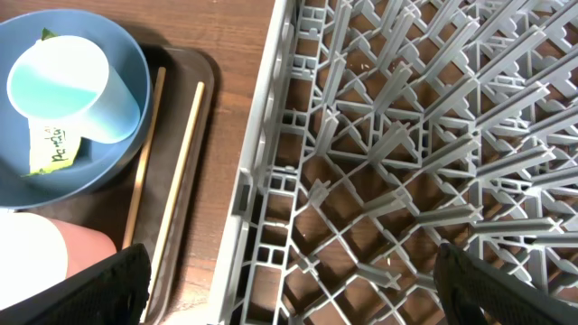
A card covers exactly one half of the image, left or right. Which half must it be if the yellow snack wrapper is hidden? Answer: left
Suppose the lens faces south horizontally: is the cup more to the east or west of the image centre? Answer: east
